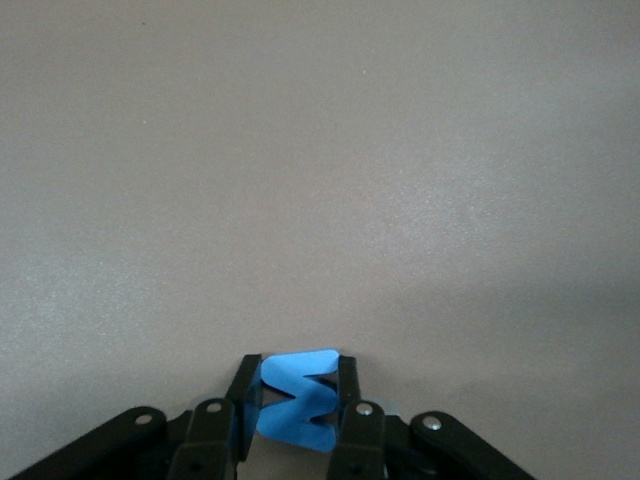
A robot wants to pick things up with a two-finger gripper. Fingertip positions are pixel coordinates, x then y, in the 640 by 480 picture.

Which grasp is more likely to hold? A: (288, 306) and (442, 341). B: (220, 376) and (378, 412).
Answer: B

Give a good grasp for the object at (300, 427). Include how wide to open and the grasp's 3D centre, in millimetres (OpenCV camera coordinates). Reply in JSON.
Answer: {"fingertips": [[237, 388], [360, 401]], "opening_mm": 49, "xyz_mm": [-10, 60, 154]}

